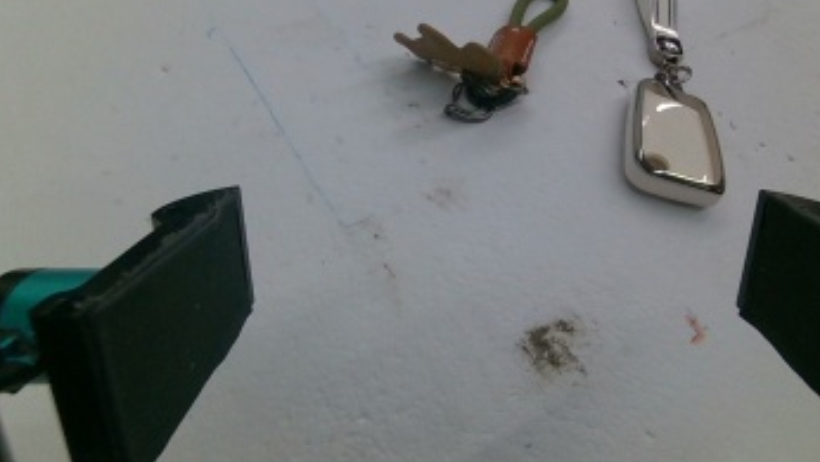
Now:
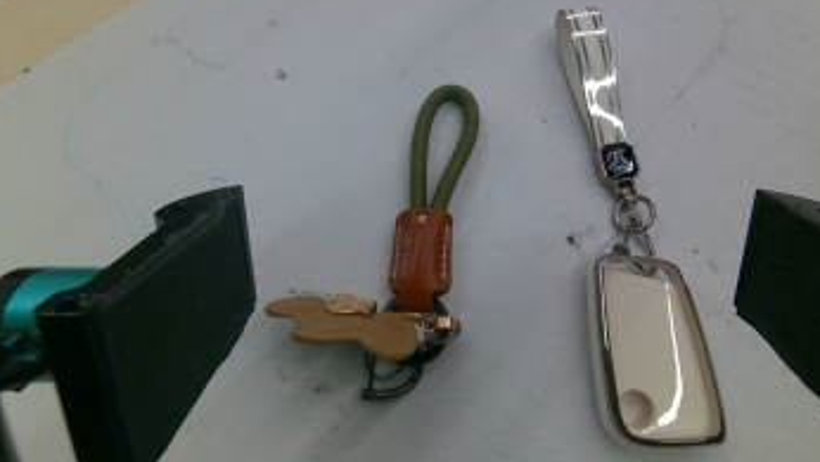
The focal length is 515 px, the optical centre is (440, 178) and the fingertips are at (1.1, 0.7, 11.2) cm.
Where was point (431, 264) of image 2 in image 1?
[516, 51]
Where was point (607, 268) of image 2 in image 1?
[648, 90]
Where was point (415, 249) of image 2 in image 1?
[507, 42]
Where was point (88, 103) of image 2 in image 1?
out of view
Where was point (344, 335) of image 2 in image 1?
[444, 67]
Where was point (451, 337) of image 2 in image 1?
[521, 90]
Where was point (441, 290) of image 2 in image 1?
[520, 66]
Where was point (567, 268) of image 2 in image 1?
[615, 96]
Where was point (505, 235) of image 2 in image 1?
[572, 68]
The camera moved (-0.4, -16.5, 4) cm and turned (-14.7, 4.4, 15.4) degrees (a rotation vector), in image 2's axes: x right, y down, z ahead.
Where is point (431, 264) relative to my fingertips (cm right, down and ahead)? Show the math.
Match in image 1: (516, 51)
Lens distortion: small
Without the rotation = (516, 51) rotated by (14.7, -4.4, -15.4) degrees = (423, -112)
Shift in y = -112 − 264 = -376 px
Pixels from centre = -112 − 178 = -290 px
Depth = (focal length × move down − pixels from centre × move ahead) / shift = (515 × (-16.5) − (-290) × 4) / (-376) = (-8497.5 − (-1160)) / (-376) = -7337.5 / (-376) = 19.5 cm
Right of the camera = (x − centre x) × depth / focal length = (431 − 440) × 19.5 / 515 = -0.3 cm
Down from the camera = (y − centre y) × depth / focal length = (264 − 178) × 19.5 / 515 = 3.3 cm
From the fingertips = (right, down, depth) − fingertips = (-0.3, 3.3, 19.5) − (1.1, 0.7, 11.2) = (-1.4, 2.6, 8.3) cm
Between the fingers? no
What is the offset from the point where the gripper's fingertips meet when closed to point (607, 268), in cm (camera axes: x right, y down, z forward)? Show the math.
Match in image 1: (648, 90)
Lens distortion: small
Without the rotation = (648, 90) rotated by (14.7, -4.4, -15.4) degrees = (570, -102)
Shift in y = -102 − 268 = -370 px
Pixels from centre = -102 − 178 = -280 px
Depth = (focal length × move down − pixels from centre × move ahead) / shift = (515 × (-16.5) − (-280) × 4) / (-370) = (-8497.5 − (-1120)) / (-370) = -7377.5 / (-370) = 19.9 cm
Right of the camera = (x − centre x) × depth / focal length = (607 − 440) × 19.9 / 515 = 6.5 cm
Down from the camera = (y − centre y) × depth / focal length = (268 − 178) × 19.9 / 515 = 3.5 cm
From the fingertips = (right, down, depth) − fingertips = (6.5, 3.5, 19.9) − (1.1, 0.7, 11.2) = (5.4, 2.8, 8.7) cm
Between the fingers? no
